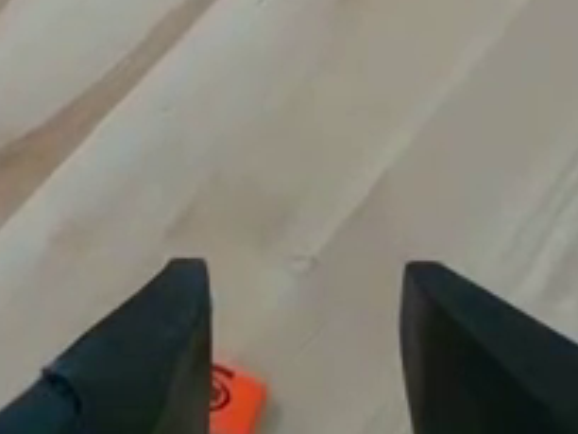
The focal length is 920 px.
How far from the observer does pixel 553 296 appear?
1.049 feet

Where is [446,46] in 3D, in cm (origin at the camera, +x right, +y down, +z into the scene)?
(5.8, -6.4, 34.2)

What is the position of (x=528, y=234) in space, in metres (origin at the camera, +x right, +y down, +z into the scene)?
(0.083, 0.005, 0.325)

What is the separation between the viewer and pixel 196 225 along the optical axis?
1.047ft

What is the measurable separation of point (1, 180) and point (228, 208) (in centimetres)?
8.1

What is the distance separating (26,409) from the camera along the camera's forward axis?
0.069m

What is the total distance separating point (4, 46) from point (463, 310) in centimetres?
28.0

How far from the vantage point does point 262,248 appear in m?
0.318

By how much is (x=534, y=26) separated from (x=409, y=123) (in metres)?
0.063

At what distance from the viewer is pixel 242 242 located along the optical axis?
0.319m

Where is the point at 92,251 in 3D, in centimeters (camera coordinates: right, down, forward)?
(-6.8, 1.1, 31.5)

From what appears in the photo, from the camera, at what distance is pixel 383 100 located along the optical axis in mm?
335

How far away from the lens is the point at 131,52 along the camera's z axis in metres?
0.334

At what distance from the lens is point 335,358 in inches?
12.22

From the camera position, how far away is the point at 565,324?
0.318m
